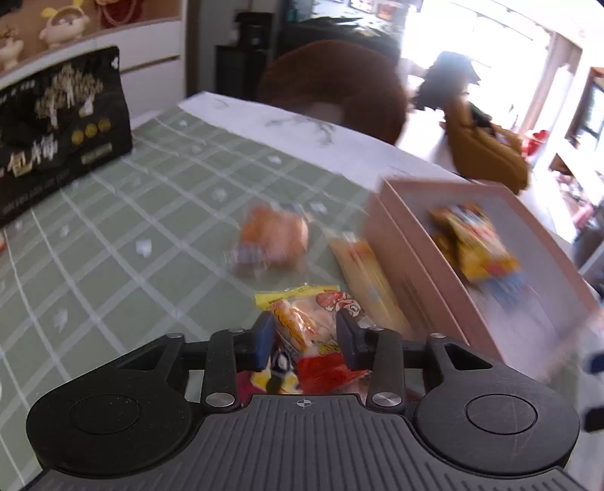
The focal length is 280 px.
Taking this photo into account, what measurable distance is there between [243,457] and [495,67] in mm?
5077

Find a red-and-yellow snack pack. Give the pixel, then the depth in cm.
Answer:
(309, 332), 13.6 cm

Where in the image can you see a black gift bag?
(56, 128)

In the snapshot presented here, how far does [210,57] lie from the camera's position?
7.294 feet

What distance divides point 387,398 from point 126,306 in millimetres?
192

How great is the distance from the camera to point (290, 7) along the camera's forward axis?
1.496m

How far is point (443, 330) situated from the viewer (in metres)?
0.161

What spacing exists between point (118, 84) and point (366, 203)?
352mm

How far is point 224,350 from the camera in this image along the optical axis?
83mm

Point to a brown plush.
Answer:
(332, 87)

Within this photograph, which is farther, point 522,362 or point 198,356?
point 522,362

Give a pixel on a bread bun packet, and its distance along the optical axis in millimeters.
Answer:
(273, 236), 222 millimeters

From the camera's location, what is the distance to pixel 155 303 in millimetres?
186

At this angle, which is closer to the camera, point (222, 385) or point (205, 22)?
point (222, 385)

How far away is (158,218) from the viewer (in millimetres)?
245

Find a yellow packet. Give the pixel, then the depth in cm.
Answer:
(362, 272), 20.8 cm

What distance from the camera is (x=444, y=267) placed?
0.536 feet

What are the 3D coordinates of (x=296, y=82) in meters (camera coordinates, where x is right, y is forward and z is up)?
(-0.020, 0.838, 0.564)

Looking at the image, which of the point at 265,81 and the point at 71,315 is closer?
the point at 71,315

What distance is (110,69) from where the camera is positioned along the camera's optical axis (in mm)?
241

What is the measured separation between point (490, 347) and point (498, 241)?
0.154 m

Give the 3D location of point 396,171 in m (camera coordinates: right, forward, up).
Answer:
(0.128, 0.362, 0.107)
